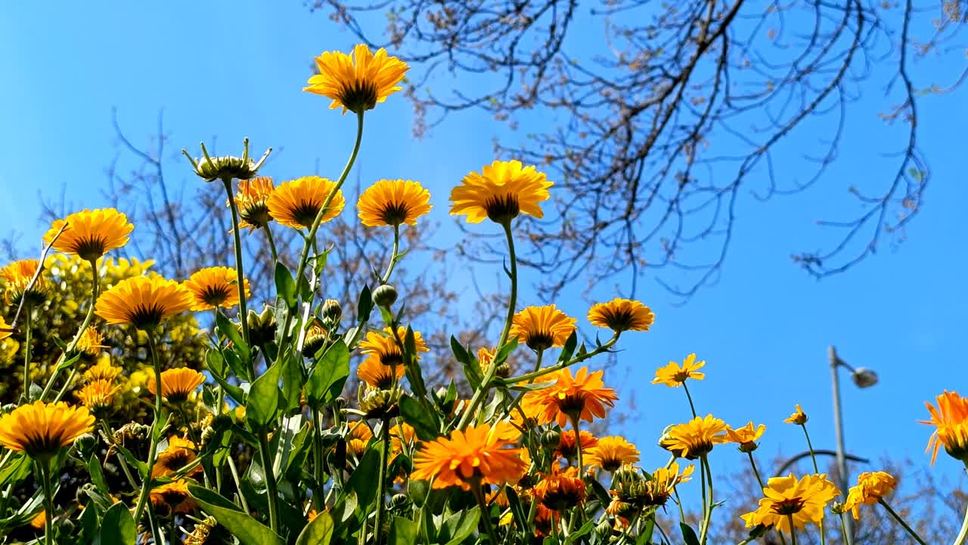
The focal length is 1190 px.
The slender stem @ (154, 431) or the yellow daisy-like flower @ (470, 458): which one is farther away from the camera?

the slender stem

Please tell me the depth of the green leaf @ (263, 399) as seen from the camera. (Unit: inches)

26.1 inches

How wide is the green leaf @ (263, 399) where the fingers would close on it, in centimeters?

1.7 centimeters

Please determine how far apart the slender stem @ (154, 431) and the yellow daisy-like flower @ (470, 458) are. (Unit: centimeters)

22.0 centimeters

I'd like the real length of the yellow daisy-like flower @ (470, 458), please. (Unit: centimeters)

5.8 centimeters

